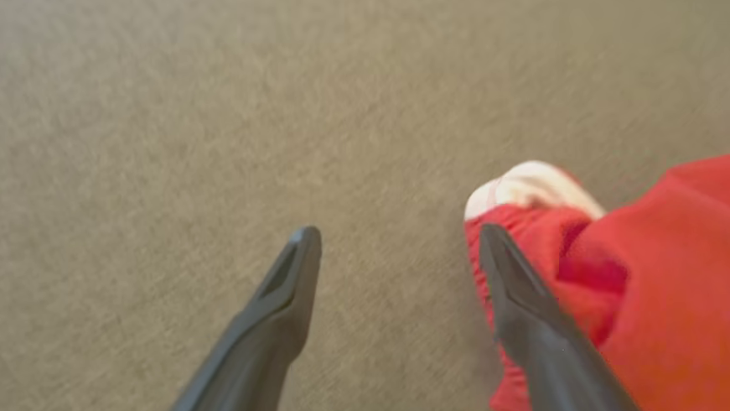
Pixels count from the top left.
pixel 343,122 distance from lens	6.3 in
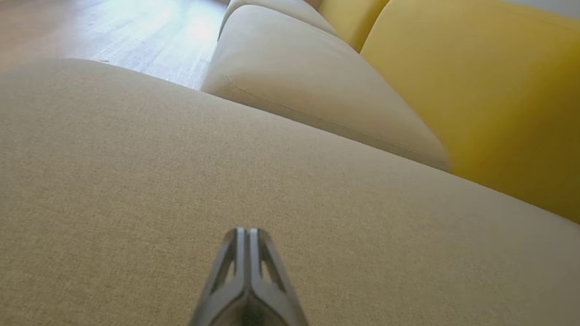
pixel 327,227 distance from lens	12.7 in
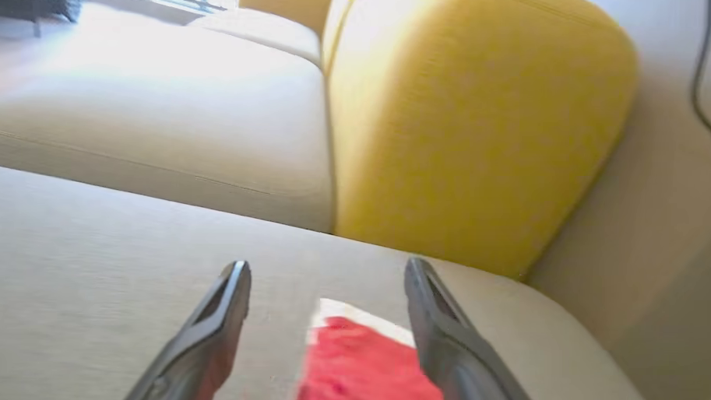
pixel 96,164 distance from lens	20.1 in
